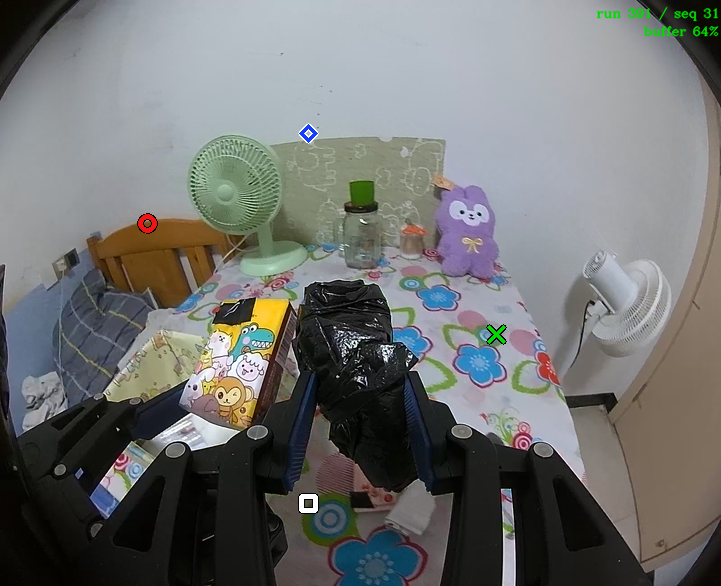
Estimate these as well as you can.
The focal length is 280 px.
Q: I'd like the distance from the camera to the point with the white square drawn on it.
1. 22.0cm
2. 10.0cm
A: 1. 22.0cm
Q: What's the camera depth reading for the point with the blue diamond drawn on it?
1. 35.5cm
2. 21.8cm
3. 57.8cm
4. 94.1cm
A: 3. 57.8cm
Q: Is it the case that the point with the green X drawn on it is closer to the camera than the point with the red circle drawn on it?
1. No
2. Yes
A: 2. Yes
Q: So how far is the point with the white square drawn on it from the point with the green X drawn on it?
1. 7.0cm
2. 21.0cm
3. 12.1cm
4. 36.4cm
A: 4. 36.4cm
